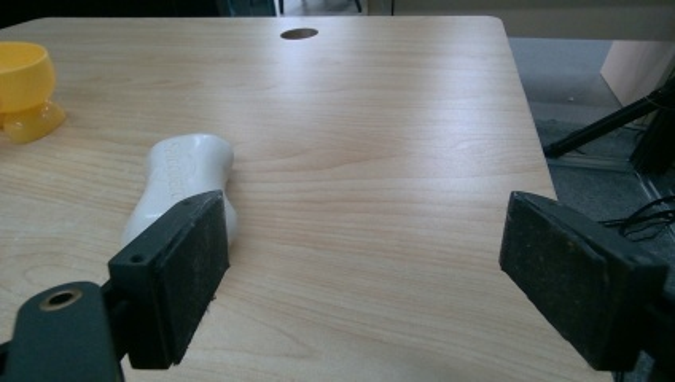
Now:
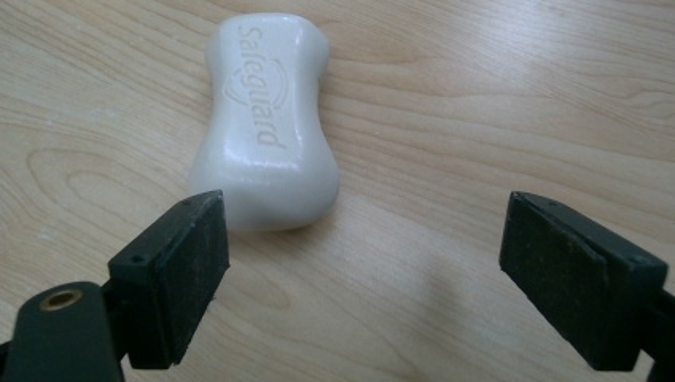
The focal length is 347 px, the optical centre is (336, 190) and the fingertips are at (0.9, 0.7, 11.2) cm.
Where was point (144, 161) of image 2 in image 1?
[92, 249]
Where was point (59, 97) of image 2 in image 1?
[28, 222]
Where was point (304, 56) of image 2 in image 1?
[209, 150]
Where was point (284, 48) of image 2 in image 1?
[194, 148]
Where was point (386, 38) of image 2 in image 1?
[280, 145]
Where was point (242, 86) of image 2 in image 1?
[164, 172]
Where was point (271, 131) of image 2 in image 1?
[181, 192]
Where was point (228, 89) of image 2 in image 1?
[154, 176]
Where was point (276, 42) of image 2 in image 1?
[189, 146]
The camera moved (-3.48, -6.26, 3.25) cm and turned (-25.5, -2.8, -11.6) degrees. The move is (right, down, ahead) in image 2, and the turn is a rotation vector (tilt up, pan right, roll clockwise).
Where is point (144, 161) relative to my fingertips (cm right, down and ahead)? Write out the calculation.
Match in image 1: (92, 249)
Lens distortion: small
With the camera's turn undone = (92, 249) rotated by (25.5, 2.8, 11.6) degrees = (113, 42)
Disparity in y = 42 - 161 = -119 px
Pixels from centre = 42 - 190 = -148 px
Depth = (focal length * move down - pixels from centre * move ahead) / disparity = (347 * (-6.26) - (-148) * 3.25) / (-119) = (-2172.22 - (-481)) / (-119) = -1691.22 / (-119) = 14.2 cm
Right of the camera = (x - centre x) * depth / focal length = (144 - 336) * 14.2 / 347 = -7.9 cm
Down from the camera = (y - centre y) * depth / focal length = (161 - 190) * 14.2 / 347 = -1.2 cm
Offset = (right, down, depth) - fingertips = (-7.9, -1.2, 14.2) - (0.9, 0.7, 11.2) = (-8.8, -1.9, 3.0) cm
Between the fingers? no
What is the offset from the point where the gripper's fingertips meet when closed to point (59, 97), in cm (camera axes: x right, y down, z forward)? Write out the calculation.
Match in image 1: (28, 222)
Lens distortion: small
With the camera's turn undone = (28, 222) rotated by (25.5, 2.8, 11.6) degrees = (44, -2)
Disparity in y = -2 - 97 = -99 px
Pixels from centre = -2 - 190 = -192 px
Depth = (focal length * move down - pixels from centre * move ahead) / disparity = (347 * (-6.26) - (-192) * 3.25) / (-99) = (-2172.22 - (-624)) / (-99) = -1548.22 / (-99) = 15.6 cm
Right of the camera ~ -12.6 cm
Down from the camera ~ -4.2 cm
Offset = (right, down, depth) - fingertips = (-12.6, -4.2, 15.6) - (0.9, 0.7, 11.2) = (-13.5, -4.9, 4.4) cm
Between the fingers? no
